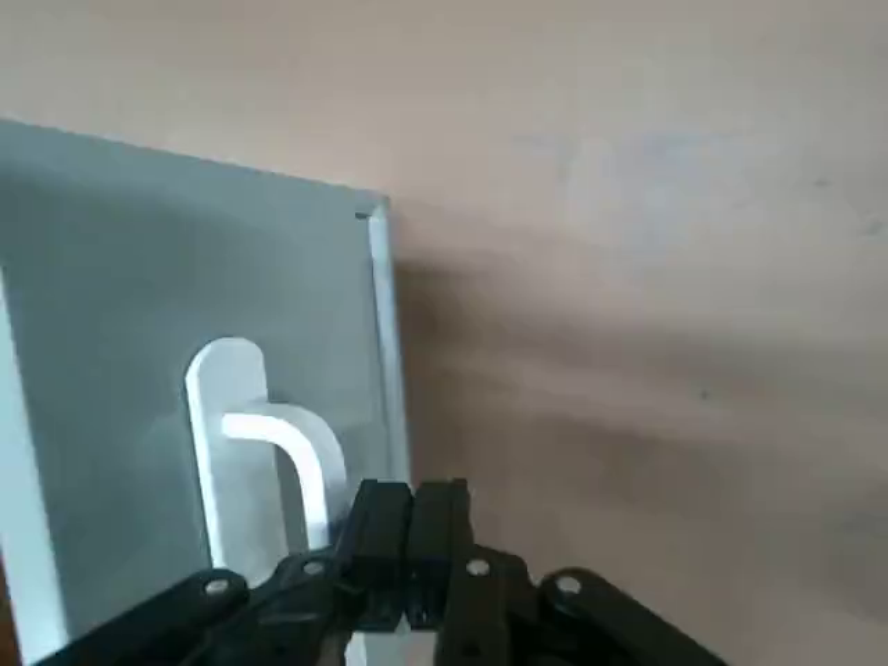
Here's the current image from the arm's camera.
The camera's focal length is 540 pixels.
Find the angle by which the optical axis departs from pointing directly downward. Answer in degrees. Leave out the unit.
22
